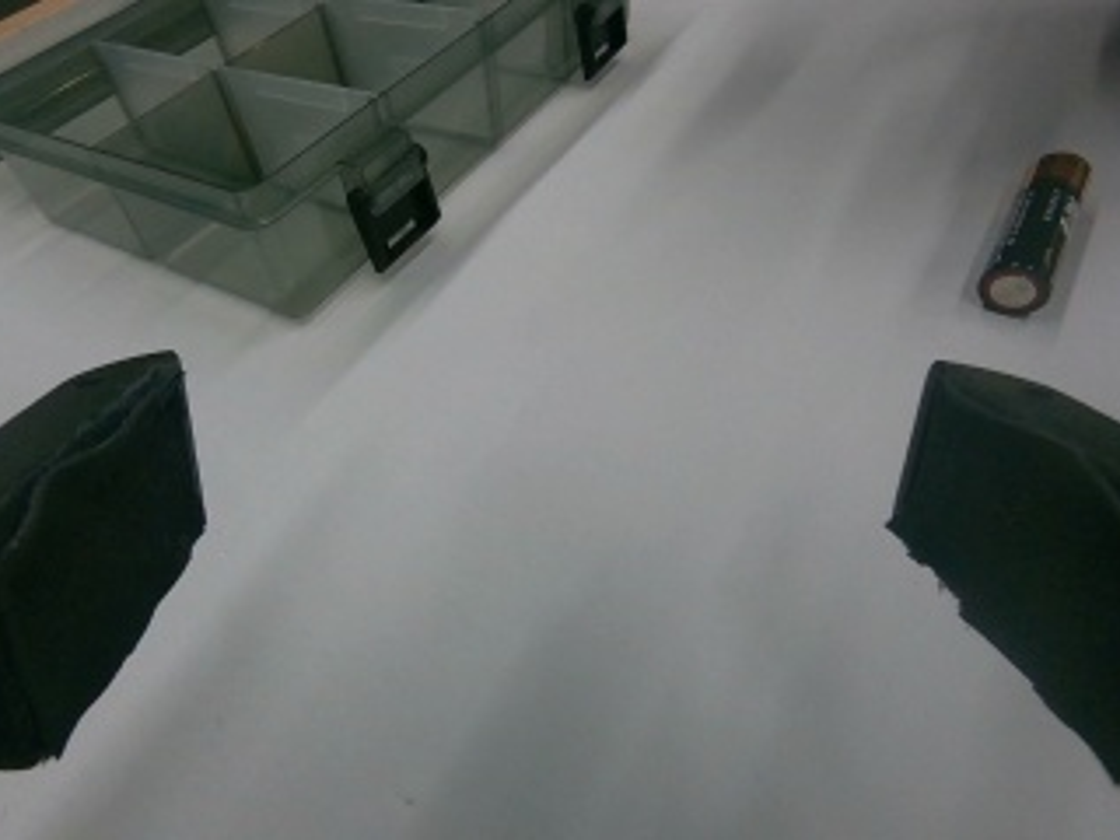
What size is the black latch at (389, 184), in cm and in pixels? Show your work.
True size ≈ 2.9 cm
Opposite edges: (377, 147), (410, 247)
Size in pixels = √((410 − 377)² + (247 − 147)²) = 105 px
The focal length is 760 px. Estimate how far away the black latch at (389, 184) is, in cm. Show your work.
Depth = focal length × true size / size in pixels = 760 × 2.9 / 105 = 21.0 cm
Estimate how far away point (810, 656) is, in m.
0.130
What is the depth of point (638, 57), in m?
0.284
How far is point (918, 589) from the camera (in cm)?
13.6
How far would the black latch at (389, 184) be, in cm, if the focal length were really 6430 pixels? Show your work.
Depth = focal length × true size / size in pixels = 6430 × 2.9 / 105 = 177.6 cm
